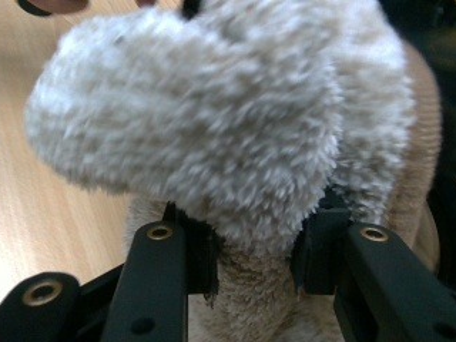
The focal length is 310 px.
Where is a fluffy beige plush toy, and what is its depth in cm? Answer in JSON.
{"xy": [227, 110], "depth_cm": 6.8}
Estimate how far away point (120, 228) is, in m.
0.198
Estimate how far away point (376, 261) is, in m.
0.062
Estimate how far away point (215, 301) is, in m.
0.094
